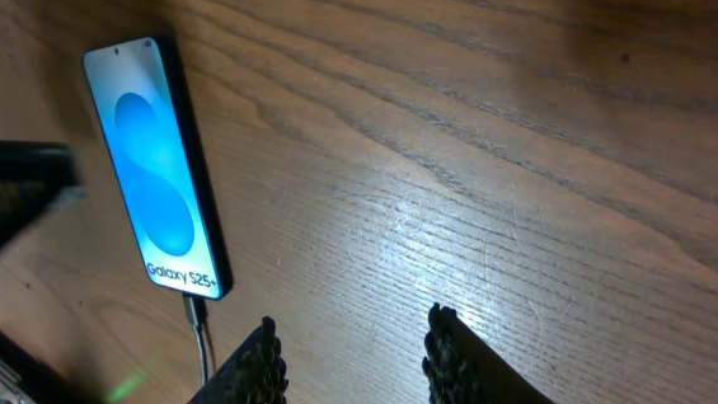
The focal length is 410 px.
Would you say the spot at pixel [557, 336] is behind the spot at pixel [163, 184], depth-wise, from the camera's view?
No
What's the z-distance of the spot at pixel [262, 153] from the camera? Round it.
21 centimetres
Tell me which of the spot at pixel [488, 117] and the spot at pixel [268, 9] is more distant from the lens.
The spot at pixel [268, 9]
